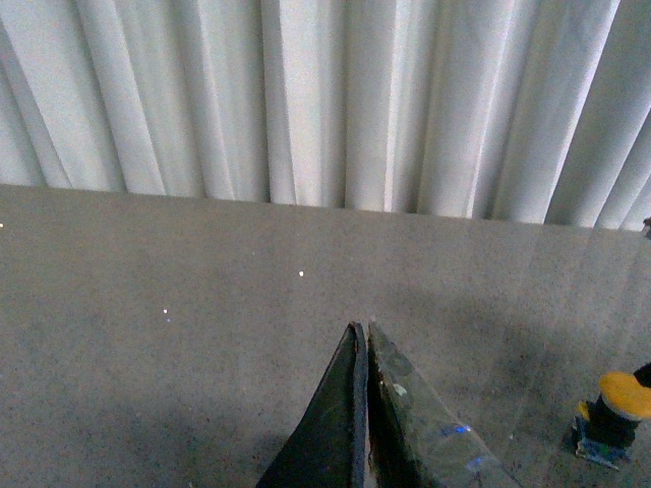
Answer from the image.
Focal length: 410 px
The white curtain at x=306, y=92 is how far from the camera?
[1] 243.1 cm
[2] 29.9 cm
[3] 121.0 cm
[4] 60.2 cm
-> 4
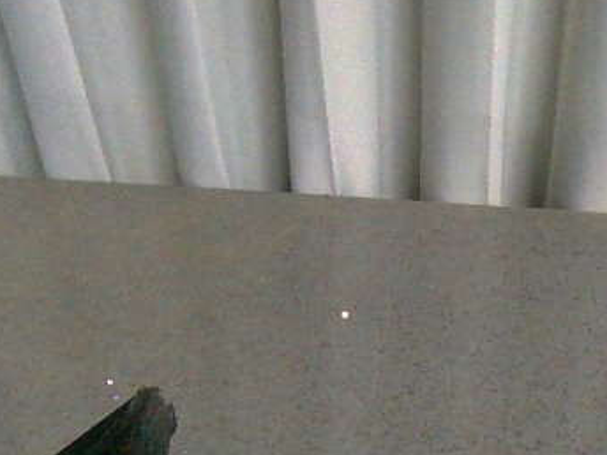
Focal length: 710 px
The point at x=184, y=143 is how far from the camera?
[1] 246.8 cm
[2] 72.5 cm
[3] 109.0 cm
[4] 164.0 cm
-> 2
